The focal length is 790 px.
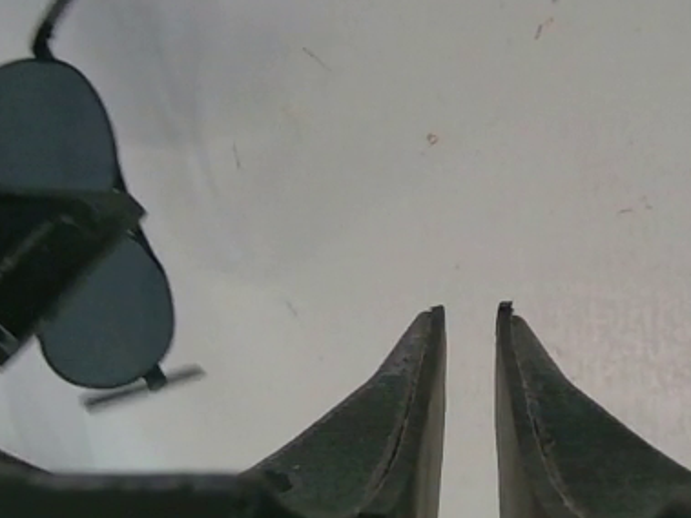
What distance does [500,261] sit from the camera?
27.0cm

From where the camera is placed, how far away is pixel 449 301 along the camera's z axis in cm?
29.1

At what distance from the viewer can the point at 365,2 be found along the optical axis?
0.274 metres

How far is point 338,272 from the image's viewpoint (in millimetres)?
327

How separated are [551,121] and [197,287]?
0.699 ft

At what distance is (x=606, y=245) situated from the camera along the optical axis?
240mm

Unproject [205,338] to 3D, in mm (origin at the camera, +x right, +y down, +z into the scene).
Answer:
(-67, 39, 406)

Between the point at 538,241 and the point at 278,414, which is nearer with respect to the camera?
the point at 538,241

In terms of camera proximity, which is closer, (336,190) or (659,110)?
(659,110)

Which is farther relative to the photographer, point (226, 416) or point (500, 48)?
point (226, 416)

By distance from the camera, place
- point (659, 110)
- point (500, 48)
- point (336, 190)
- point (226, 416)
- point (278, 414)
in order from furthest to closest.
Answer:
point (226, 416) → point (278, 414) → point (336, 190) → point (500, 48) → point (659, 110)

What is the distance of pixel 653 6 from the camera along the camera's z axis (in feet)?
0.679

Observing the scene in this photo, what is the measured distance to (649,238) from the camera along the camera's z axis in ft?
0.753

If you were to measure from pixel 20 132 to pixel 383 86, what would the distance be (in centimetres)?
13.4

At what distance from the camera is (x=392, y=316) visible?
314mm

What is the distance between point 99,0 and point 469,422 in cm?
25.0

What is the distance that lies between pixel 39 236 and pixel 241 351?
11.9 centimetres

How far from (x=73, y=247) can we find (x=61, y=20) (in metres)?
0.150

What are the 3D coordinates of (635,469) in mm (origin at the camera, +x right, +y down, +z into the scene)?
(28, 21, 74)

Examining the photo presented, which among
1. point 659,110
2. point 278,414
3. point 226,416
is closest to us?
point 659,110

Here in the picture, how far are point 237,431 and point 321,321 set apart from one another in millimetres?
103

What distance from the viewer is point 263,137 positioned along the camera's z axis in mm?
331

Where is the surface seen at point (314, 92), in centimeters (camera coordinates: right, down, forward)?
(-1.1, -6.4, 30.3)
